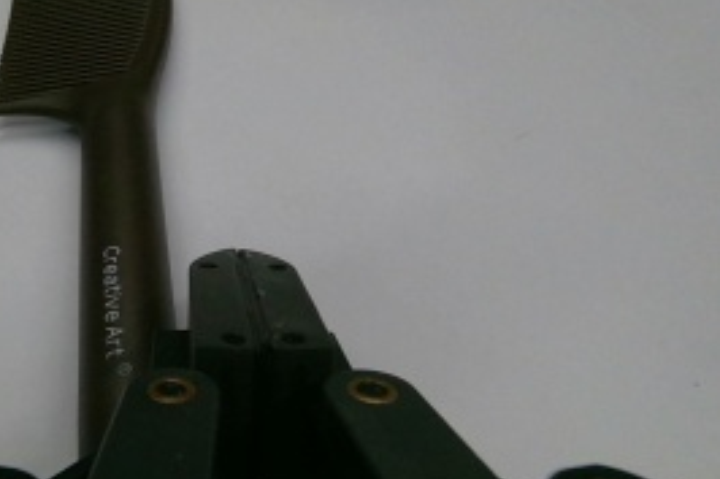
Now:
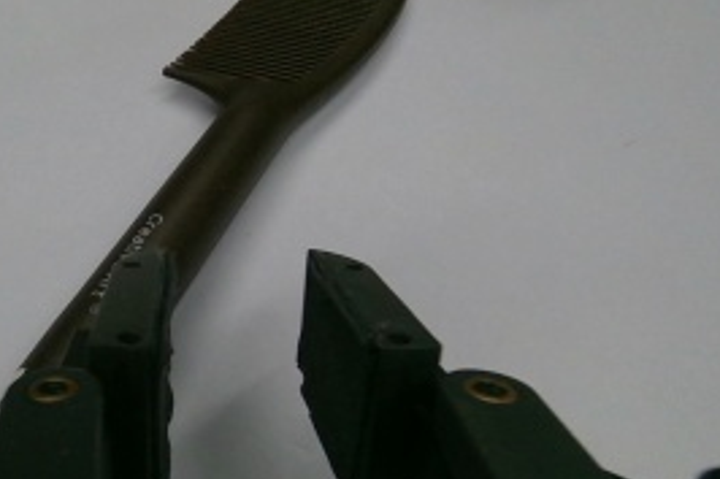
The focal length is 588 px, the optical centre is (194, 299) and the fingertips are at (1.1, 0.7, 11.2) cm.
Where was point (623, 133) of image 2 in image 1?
[519, 127]
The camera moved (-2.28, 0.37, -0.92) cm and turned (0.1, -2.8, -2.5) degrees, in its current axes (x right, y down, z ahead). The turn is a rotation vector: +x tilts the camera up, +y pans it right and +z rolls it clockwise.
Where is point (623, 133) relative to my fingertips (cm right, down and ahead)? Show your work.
Same point in image 1: (519, 127)
Lens distortion: small
Without the rotation = (519, 127) rotated by (-0.1, 2.8, 2.5) degrees = (565, 138)
Shift in x = 565 − 623 = -58 px
Pixels from centre = 565 − 194 = 371 px
Depth = (focal length × move right − pixels from centre × move ahead) ÷ shift = (588 × (-2.28) − 371 × (-0.92)) ÷ (-58) = (-1340.64 − (-341.32)) ÷ (-58) = -999.32 ÷ (-58) = 17.2 cm
Right of the camera ≈ 12.7 cm
Down from the camera ≈ -4.9 cm
Offset = (right, down, depth) − fingertips = (12.7, -4.9, 17.2) − (1.1, 0.7, 11.2) = (11.6, -5.6, 6.0) cm
Between the fingers? no
